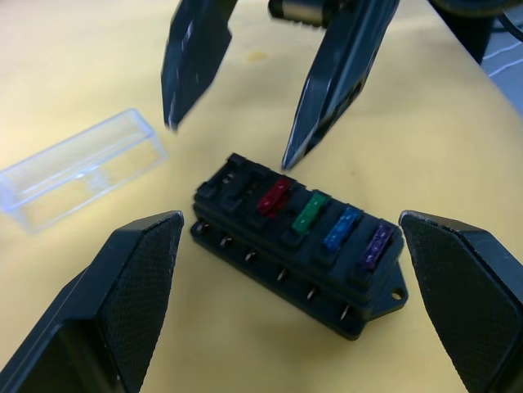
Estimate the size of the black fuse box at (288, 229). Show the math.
True size ≈ 10.1 cm
Edges: (210, 180), (405, 303)
Size in the image = √((405 − 210)² + (303 − 180)²) = 231 px
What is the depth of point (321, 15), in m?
0.130
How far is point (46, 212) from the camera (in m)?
0.185
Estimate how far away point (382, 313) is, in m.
0.129
